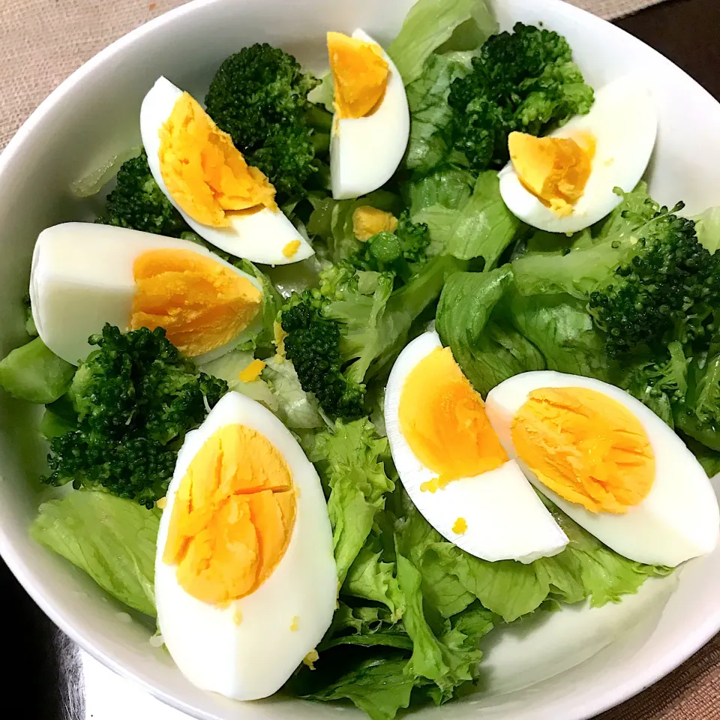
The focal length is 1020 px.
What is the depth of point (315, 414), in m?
0.208
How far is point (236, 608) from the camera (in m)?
0.177
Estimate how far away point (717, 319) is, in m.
0.197
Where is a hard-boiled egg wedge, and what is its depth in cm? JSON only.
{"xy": [243, 554], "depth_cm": 17.8}
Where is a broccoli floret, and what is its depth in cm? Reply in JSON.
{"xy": [131, 415], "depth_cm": 19.4}
